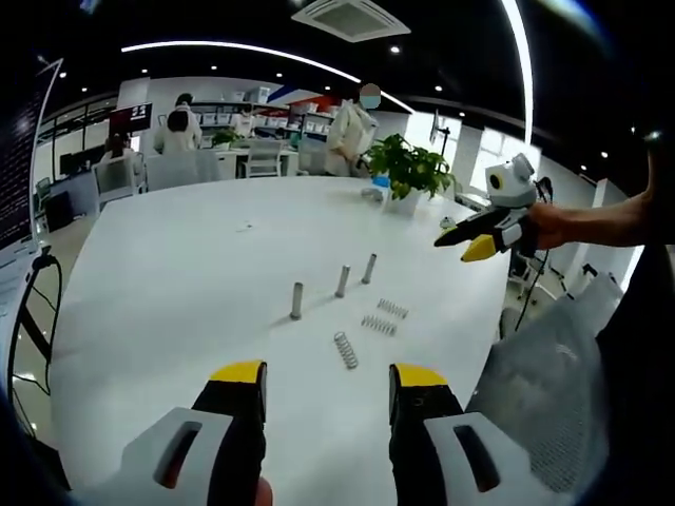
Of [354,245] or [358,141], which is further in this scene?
[358,141]

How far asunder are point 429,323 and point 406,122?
259.29 inches

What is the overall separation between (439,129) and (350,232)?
2.04 metres

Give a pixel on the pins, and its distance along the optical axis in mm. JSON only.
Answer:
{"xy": [342, 280], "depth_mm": 352}

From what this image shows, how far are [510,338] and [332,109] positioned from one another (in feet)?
21.29

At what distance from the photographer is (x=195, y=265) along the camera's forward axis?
36.8 cm

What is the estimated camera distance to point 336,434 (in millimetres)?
175

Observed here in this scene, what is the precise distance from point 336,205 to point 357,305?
1.859 feet

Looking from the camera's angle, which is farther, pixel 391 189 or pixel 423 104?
pixel 423 104

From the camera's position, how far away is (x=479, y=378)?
0.804ft

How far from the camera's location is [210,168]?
1066 mm

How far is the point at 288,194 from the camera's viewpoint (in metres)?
0.87

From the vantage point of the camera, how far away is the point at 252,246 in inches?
18.26

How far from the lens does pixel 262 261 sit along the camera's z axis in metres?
0.42

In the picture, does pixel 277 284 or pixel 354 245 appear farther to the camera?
pixel 354 245

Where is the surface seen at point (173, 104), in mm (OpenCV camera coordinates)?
(-3680, -3663, 3196)

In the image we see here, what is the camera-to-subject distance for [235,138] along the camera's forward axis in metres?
3.12

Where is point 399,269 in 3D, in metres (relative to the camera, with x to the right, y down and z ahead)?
(0.152, 0.016, 0.489)
